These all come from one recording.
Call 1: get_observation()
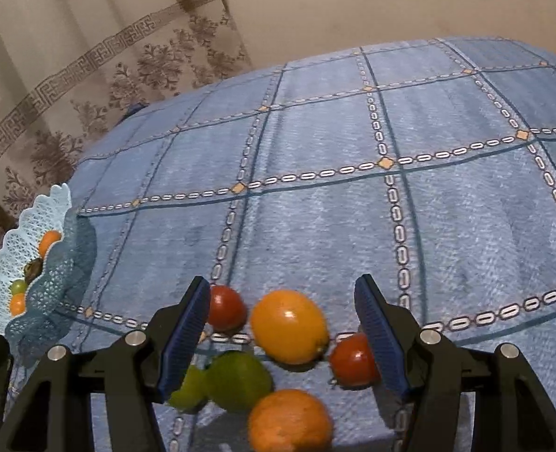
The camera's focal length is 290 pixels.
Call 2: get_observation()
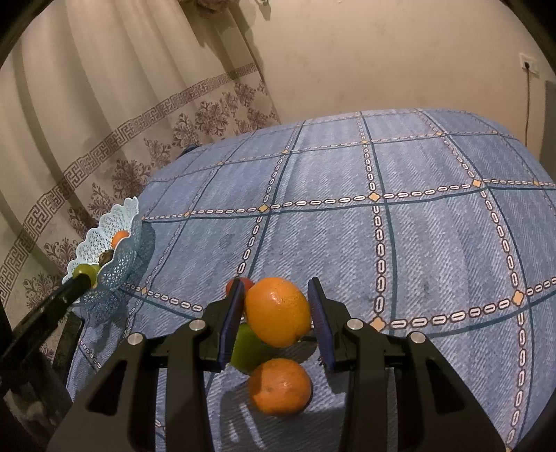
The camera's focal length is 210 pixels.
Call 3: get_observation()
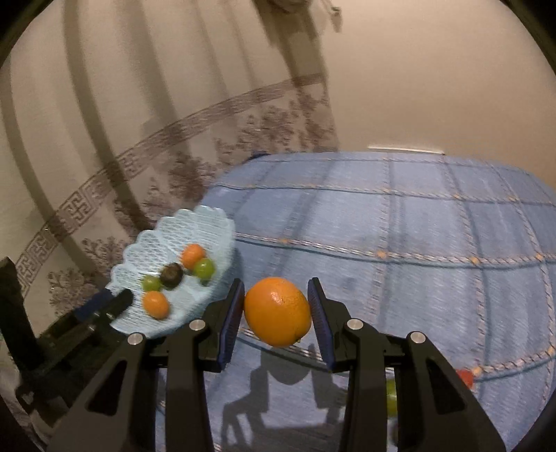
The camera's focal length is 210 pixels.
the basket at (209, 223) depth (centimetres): 31.1
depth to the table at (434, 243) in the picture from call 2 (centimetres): 14.4
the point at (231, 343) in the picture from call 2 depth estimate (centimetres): 8.0
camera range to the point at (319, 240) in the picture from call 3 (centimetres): 27.2
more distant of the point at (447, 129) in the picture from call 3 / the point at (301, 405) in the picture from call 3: point at (447, 129) in the picture from call 3
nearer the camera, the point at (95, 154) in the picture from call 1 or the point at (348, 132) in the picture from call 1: point at (348, 132) in the picture from call 1
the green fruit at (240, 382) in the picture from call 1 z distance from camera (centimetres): 12.5
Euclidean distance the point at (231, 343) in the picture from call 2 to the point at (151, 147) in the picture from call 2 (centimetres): 63.0
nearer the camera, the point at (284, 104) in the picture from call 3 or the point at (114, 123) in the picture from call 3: point at (114, 123) in the picture from call 3
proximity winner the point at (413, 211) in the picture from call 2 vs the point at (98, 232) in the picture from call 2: point at (413, 211) in the picture from call 2
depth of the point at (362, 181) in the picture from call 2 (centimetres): 22.5
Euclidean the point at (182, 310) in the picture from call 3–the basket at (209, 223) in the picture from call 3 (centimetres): 13.5
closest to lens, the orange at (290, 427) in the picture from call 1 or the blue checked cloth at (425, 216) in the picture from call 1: orange
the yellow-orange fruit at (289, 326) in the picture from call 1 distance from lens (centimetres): 13.5
